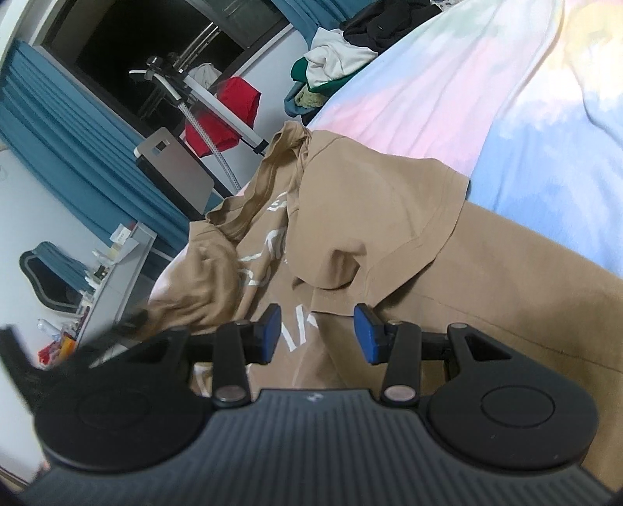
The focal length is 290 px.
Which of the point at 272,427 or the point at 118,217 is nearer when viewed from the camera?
the point at 272,427

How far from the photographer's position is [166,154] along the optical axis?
96.7 cm

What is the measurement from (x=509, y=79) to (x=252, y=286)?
14.30 inches

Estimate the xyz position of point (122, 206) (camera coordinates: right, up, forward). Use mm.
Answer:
(-1285, 246, 1611)

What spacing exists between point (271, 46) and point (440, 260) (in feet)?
5.257

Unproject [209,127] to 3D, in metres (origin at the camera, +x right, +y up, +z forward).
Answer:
(-0.471, 0.514, 1.151)

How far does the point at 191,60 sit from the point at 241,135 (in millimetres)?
1328

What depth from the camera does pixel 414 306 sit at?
6.61 inches

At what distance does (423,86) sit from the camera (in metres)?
0.314

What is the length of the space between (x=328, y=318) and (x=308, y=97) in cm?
121.5

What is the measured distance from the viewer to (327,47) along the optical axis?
0.959 metres

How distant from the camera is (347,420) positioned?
0.050 metres

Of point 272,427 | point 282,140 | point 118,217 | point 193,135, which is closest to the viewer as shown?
point 272,427

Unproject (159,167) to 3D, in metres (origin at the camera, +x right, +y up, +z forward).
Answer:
(-0.544, 0.265, 0.883)

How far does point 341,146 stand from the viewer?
1.017ft

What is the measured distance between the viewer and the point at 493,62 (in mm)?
245

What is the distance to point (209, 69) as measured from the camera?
68.52 inches

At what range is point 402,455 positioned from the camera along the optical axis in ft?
0.132

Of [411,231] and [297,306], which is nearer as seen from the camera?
[411,231]

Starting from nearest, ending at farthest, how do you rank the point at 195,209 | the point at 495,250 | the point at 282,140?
1. the point at 495,250
2. the point at 282,140
3. the point at 195,209

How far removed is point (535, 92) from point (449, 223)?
172 mm

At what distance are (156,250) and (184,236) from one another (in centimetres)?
22.0

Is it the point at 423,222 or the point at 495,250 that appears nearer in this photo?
the point at 495,250
